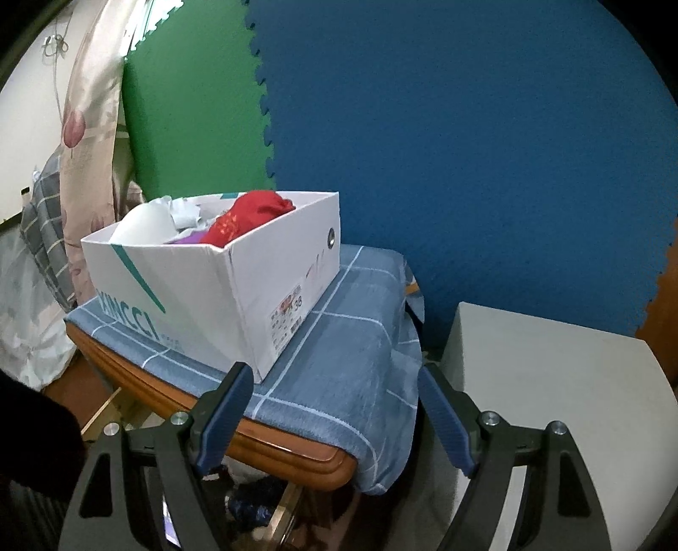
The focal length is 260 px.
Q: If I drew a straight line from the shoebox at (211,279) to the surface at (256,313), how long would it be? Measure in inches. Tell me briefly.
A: I get 1.6 inches.
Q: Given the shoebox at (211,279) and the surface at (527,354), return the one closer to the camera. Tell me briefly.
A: the shoebox at (211,279)
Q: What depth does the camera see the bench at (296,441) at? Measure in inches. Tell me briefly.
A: That's 5.9 inches.
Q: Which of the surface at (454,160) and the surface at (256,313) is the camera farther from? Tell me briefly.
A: The surface at (454,160) lies farther out.
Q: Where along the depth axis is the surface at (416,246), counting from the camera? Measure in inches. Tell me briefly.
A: It's about 18.6 inches away.
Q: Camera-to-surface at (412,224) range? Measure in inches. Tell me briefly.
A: I'd say 18.0 inches.
